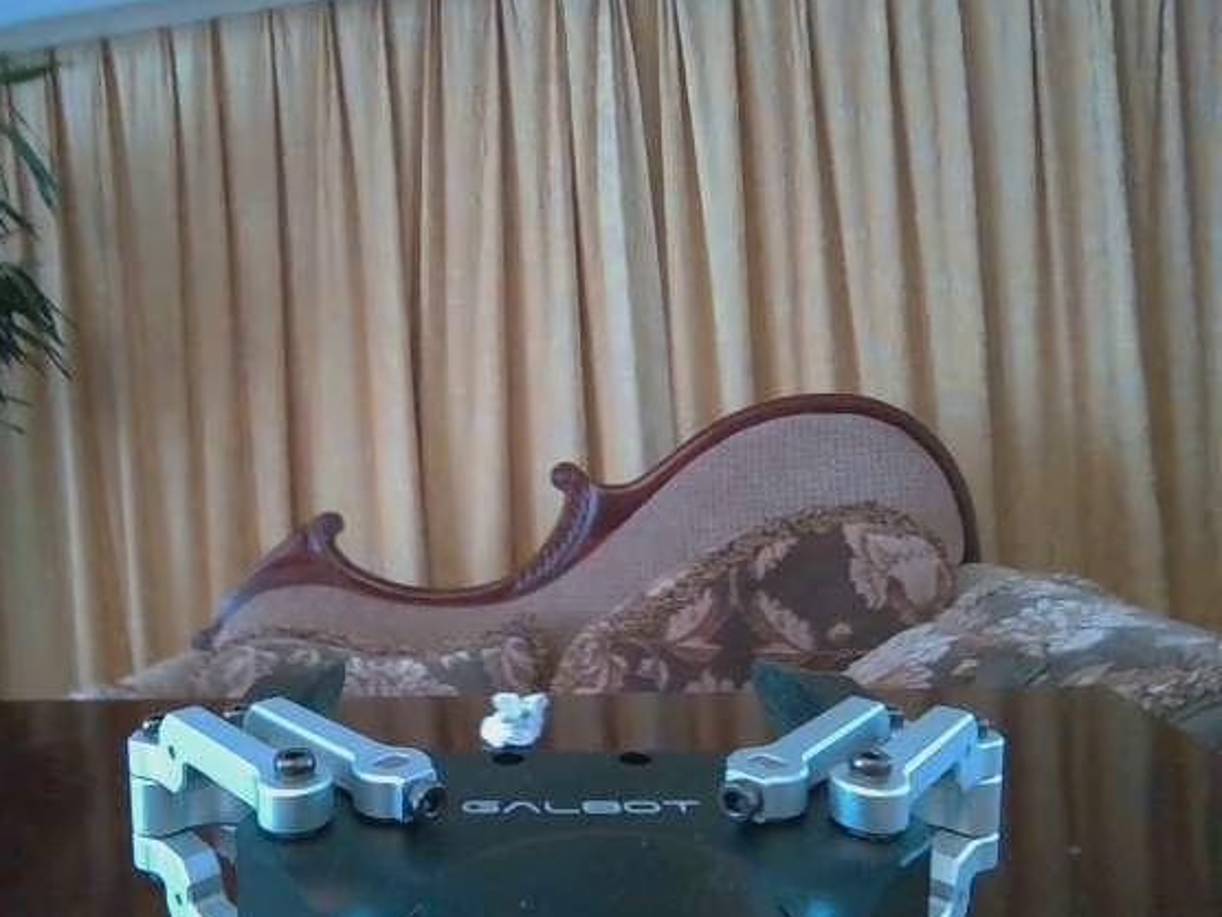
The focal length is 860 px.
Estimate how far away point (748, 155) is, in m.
2.306
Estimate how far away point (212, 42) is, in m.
2.528
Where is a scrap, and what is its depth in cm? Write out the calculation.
Position in the image: (513, 720)
Edges: (484, 720), (543, 720)
Span in pixels = 543 - 484 = 59 px
Real span ~ 3.9 cm
Depth = focal length * real span / span in pixels = 860 * 3.9 / 59 = 56.8 cm
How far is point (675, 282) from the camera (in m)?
2.349
